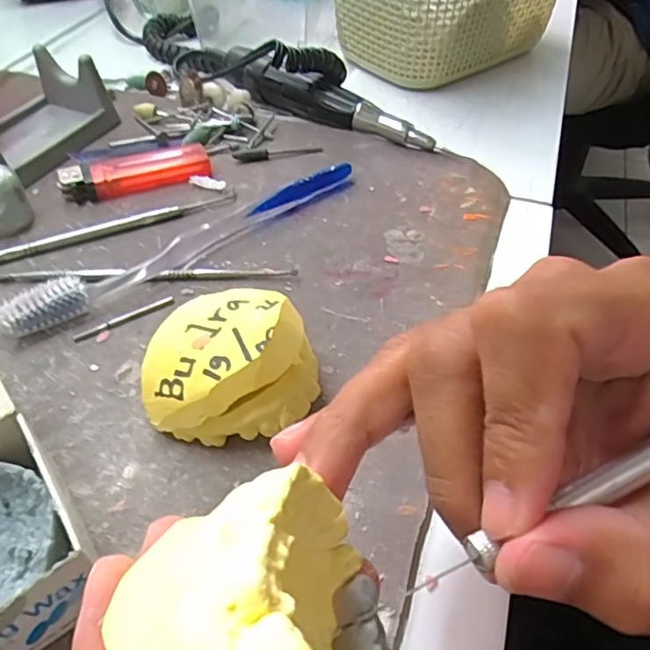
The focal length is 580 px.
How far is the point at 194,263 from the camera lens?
0.907 ft

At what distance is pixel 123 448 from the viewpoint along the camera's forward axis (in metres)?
0.21

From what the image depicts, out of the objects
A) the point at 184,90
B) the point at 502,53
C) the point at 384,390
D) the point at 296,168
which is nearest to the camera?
the point at 384,390

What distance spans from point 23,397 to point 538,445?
0.19m

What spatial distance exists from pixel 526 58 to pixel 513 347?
0.41 m

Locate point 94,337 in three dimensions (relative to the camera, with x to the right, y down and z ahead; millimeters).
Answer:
(-96, 5, 242)

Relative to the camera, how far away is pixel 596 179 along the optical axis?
1.48m

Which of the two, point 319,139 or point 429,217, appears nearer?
point 429,217

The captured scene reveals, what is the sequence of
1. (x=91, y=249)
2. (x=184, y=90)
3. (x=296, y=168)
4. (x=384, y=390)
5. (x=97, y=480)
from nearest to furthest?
(x=384, y=390) → (x=97, y=480) → (x=91, y=249) → (x=296, y=168) → (x=184, y=90)

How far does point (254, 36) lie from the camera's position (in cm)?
48.9

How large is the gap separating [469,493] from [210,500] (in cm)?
10.3

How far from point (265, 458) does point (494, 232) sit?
6.70 inches

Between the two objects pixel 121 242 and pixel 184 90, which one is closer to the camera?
pixel 121 242

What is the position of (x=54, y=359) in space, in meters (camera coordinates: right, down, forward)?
(-0.110, 0.014, 0.235)

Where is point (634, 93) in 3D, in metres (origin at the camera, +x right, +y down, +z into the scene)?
(0.589, -0.440, 1.099)

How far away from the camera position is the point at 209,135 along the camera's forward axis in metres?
0.35

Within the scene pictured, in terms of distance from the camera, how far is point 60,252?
0.28 meters

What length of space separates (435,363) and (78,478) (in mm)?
139

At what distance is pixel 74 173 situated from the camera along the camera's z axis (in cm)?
30.7

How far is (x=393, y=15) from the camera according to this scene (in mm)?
370

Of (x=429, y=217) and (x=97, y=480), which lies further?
(x=429, y=217)

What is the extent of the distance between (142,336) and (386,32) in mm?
269

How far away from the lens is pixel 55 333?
0.803ft
